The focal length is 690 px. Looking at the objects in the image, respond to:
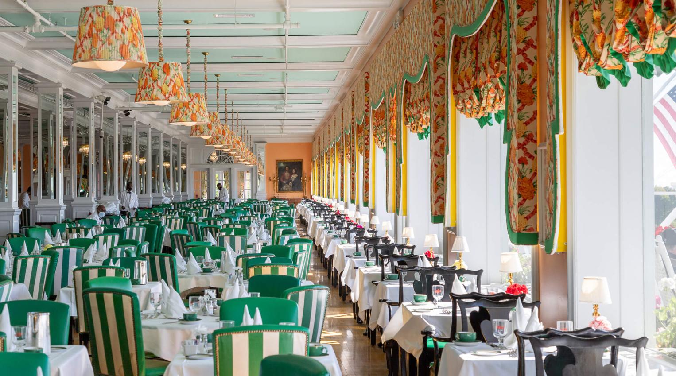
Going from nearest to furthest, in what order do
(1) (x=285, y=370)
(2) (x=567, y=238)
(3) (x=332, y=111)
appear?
(1) (x=285, y=370), (2) (x=567, y=238), (3) (x=332, y=111)

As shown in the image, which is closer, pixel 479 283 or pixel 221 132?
pixel 479 283

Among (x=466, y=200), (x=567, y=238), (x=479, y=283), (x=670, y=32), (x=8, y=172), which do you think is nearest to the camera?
(x=670, y=32)

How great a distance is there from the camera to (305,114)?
2514 cm

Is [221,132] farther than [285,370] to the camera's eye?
Yes

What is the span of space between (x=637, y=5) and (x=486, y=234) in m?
4.59

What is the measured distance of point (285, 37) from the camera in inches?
473

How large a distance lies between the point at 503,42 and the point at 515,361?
2.75 meters

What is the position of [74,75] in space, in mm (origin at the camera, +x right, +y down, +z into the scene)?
(-5750, -2443, 14992)

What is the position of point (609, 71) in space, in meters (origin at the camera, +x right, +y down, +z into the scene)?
(1.49, -0.64, 3.78)

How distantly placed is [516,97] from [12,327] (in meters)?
3.46

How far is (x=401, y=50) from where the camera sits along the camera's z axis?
31.9 ft

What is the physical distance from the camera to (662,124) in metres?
4.30

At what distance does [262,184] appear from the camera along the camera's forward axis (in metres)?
34.6

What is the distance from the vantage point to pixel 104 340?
4.33 meters

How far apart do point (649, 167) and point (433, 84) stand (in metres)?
3.49

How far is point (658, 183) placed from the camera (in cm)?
426

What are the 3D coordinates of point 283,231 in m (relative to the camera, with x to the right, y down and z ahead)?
(-0.82, 0.65, 10.33)

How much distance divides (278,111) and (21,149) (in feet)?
30.6

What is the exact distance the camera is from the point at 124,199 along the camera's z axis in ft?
67.9

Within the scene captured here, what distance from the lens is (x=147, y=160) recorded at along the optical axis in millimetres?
23000

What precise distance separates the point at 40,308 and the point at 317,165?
27634 millimetres
